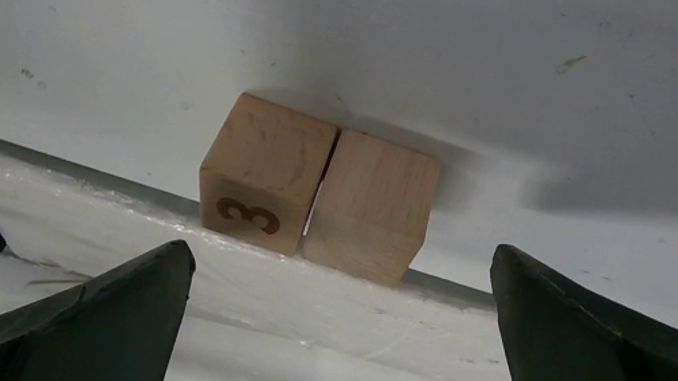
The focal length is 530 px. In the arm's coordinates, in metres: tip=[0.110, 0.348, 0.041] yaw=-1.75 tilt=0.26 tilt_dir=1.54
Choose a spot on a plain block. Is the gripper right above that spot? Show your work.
Plain block: at (375, 208)
Where the gripper would land: (340, 253)
Error right in the picture ~ 0.007 m
Error up in the picture ~ 0.016 m
Picture right, in the arm's axes = (cos(yaw), sin(yaw)) = (cos(-1.75), sin(-1.75)) = (-0.178, -0.984)
Picture up, in the arm's axes = (-sin(yaw), cos(yaw)) = (0.984, -0.178)
Move = error right * picture right + error up * picture up = 0.007 * (-0.178, -0.984) + 0.016 * (0.984, -0.178) = (0.014, -0.010) m
Target = tip + move = (0.110, 0.348) + (0.014, -0.010) = (0.124, 0.338) m
Distance to move = sqrt(0.014**2 + (-0.010)**2) = 0.017 m
Lined up (within 0.02 m)? 0.017 < 0.02, so yes
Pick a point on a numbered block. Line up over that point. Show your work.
Numbered block: at (265, 180)
Where the gripper would land: (340, 253)
Error right in the picture ~ -0.020 m
Error up in the picture ~ 0.023 m
Picture right, in the arm's axes = (cos(yaw), sin(yaw)) = (cos(-1.75), sin(-1.75)) = (-0.178, -0.984)
Picture up, in the arm's axes = (-sin(yaw), cos(yaw)) = (0.984, -0.178)
Move = error right * picture right + error up * picture up = -0.020 * (-0.178, -0.984) + 0.023 * (0.984, -0.178) = (0.026, 0.016) m
Target = tip + move = (0.110, 0.348) + (0.026, 0.016) = (0.136, 0.364) m
Distance to move = sqrt(0.026**2 + 0.016**2) = 0.031 m
Lined up already (within 0.02 m)? 0.031 >= 0.02, so no
